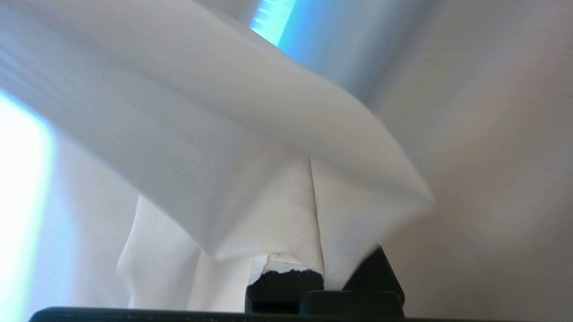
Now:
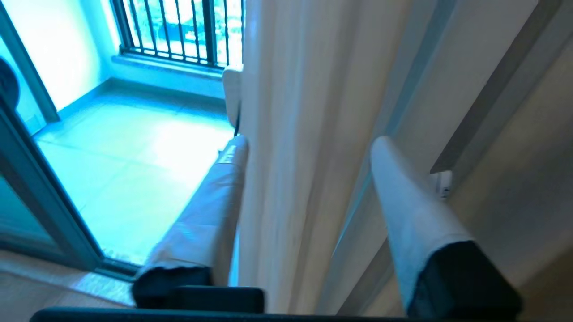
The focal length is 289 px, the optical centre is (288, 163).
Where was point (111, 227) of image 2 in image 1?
out of view
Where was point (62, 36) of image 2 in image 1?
out of view
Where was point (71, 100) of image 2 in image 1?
out of view
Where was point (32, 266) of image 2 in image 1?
out of view
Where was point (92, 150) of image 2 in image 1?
out of view
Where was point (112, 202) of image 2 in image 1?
out of view
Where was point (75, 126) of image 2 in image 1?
out of view
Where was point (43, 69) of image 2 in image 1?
out of view
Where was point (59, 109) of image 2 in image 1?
out of view
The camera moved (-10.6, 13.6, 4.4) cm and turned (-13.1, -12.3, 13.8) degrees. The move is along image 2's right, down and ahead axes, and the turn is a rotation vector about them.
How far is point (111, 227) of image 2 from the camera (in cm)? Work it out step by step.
Match in image 1: out of view, so can't triangulate
Depth by eye: about 154.9 cm
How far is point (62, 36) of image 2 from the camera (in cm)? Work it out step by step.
Match in image 1: out of view, so can't triangulate
Depth by eye: about 199.3 cm
